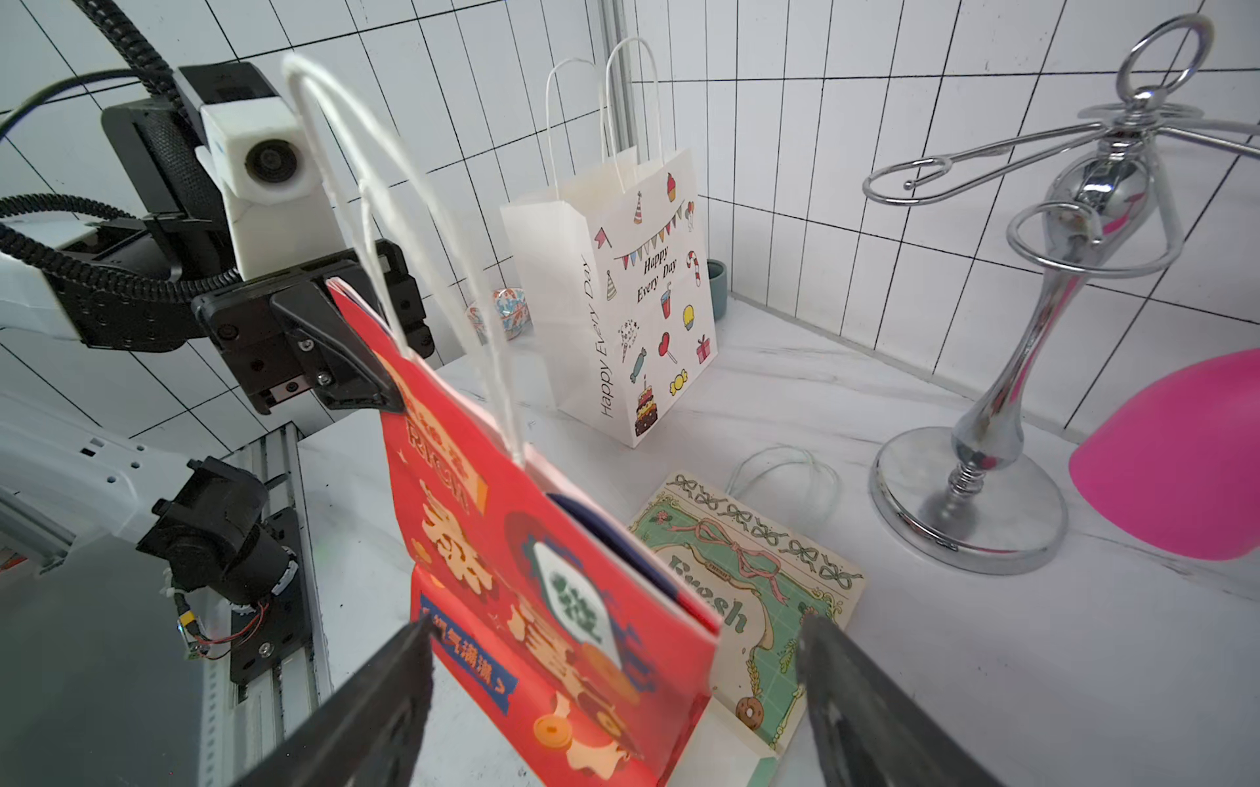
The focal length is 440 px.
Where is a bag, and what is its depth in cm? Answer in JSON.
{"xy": [606, 236], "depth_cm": 40.8}
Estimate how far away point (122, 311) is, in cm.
26.9
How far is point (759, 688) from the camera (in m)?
0.34
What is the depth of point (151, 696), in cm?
42.0
